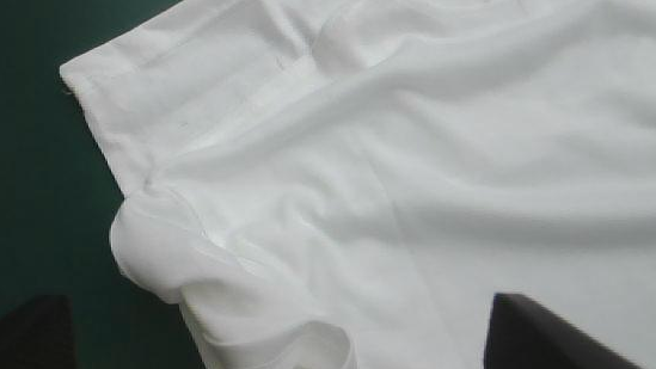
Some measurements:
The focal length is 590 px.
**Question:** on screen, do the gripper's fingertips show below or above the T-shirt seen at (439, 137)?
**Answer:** below

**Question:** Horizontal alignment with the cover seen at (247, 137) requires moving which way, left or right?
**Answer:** left

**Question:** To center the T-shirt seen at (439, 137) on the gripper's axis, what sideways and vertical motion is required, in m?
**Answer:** right: 0.091 m, then down: 0.024 m

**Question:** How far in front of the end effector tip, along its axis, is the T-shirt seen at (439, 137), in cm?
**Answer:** 21.9 cm

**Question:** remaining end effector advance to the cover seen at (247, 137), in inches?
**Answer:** 8.7 in

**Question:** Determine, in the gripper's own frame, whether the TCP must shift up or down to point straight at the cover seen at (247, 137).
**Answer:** down

